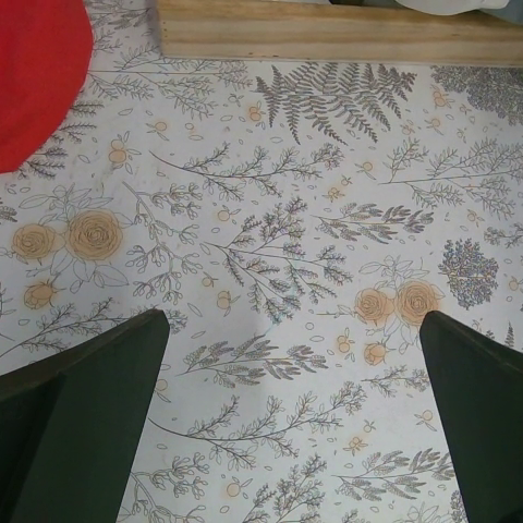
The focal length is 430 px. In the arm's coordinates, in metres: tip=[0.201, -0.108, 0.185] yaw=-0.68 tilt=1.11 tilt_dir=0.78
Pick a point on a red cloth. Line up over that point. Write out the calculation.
Red cloth: at (21, 51)
Going straight down, the gripper lands at: (246, 343)
Offset right in the picture ≈ -0.170 m
Offset up in the picture ≈ 0.202 m
Picture right, in the arm's axes = (cos(yaw), sin(yaw)) = (cos(-0.68), sin(-0.68)) = (0.778, -0.629)
Picture up, in the arm's axes = (-sin(yaw), cos(yaw)) = (0.629, 0.778)
Move = offset right × picture right + offset up × picture up = -0.170 × (0.778, -0.629) + 0.202 × (0.629, 0.778) = (-0.005, 0.264) m
Target = tip + move = (0.201, -0.108) + (-0.005, 0.264) = (0.196, 0.156) m
Distance to move = √((-0.005)² + 0.264²) = 0.264 m
Lined up before moving (within 0.02 m)? 0.264 ≥ 0.02, so no
